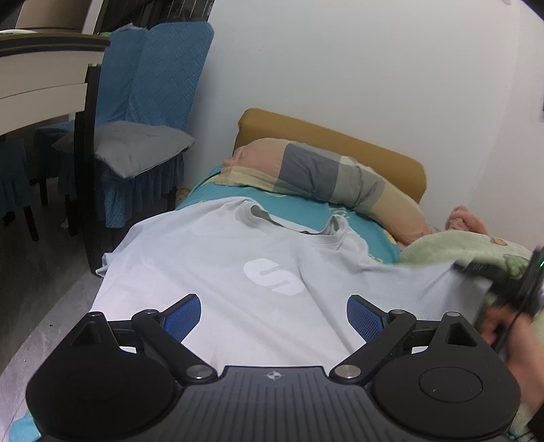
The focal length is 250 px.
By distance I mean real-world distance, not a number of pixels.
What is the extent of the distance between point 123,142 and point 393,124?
106.2 cm

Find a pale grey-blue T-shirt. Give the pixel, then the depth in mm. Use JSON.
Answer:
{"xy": [238, 258], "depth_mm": 397}

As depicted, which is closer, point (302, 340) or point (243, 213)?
point (302, 340)

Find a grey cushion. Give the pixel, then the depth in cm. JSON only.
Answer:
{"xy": [136, 150], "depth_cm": 66.0}

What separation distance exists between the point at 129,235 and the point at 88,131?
362mm

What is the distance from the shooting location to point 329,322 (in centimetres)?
32.4

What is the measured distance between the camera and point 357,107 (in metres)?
0.948

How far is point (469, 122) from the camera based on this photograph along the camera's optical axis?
855mm

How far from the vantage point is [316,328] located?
12.26 inches

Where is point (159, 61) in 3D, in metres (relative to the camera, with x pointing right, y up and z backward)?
(-0.484, 0.730, -0.790)

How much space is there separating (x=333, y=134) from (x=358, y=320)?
37.73 inches

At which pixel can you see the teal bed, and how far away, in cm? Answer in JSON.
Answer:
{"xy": [306, 211], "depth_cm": 63.7}

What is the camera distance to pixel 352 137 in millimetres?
957

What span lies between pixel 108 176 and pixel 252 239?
1.709 feet

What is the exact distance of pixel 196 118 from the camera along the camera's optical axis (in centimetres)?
107.6

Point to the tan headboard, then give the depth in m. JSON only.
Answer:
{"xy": [340, 136], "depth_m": 0.946}

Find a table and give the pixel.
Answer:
(41, 88)

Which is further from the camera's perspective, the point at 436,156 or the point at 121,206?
the point at 436,156

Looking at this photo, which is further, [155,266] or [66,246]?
[66,246]

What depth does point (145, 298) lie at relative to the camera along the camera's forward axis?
0.289 m

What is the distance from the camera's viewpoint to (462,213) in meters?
0.756

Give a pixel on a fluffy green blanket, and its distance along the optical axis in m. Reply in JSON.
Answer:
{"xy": [452, 247], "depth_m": 0.428}

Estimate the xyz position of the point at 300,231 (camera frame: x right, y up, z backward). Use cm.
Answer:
(5.1, 0.9, -51.9)
